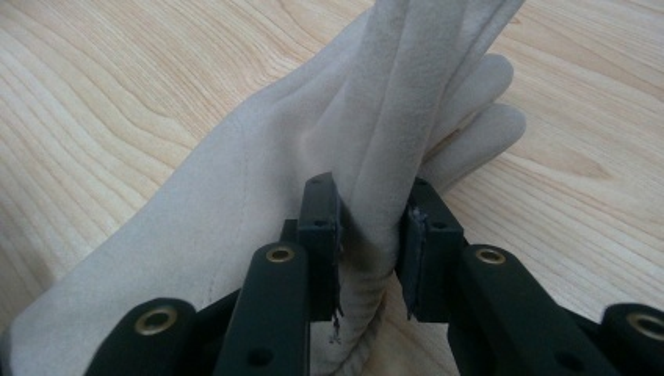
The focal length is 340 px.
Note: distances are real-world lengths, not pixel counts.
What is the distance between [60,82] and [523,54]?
0.747ft

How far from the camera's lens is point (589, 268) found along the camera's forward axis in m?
0.112

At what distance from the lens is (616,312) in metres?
0.056

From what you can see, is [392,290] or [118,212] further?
[118,212]

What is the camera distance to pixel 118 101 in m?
0.160

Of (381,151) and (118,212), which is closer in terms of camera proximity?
(381,151)

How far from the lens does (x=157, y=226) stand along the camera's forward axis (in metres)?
0.103

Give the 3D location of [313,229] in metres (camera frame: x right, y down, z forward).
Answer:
(-0.003, 0.009, 0.071)

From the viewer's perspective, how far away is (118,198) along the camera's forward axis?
0.442ft

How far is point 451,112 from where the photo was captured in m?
0.102

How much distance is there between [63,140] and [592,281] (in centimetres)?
21.5

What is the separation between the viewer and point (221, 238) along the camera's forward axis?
0.099 m

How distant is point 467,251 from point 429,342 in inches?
1.88

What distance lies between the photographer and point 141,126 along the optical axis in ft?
0.498

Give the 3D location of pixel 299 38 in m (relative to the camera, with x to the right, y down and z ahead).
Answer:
(-0.016, -0.078, 0.175)

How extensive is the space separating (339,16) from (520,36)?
9.2 centimetres

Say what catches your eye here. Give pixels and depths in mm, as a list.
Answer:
- tan glove (392, 133): 77 mm

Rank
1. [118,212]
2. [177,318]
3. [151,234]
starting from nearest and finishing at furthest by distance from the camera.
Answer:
[177,318]
[151,234]
[118,212]
